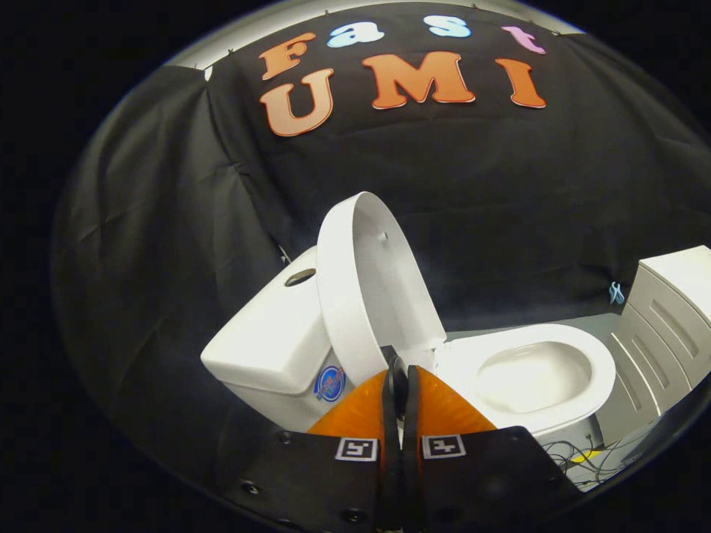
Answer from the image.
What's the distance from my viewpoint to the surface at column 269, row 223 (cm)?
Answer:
104.3 cm
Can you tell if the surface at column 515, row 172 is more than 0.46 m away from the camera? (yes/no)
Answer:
yes
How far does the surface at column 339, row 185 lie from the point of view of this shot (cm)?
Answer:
92.8 cm
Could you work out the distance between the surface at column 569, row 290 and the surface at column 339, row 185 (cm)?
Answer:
122.7 cm
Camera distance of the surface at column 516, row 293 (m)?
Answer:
0.947 m
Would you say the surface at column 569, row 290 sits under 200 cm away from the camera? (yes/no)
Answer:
yes
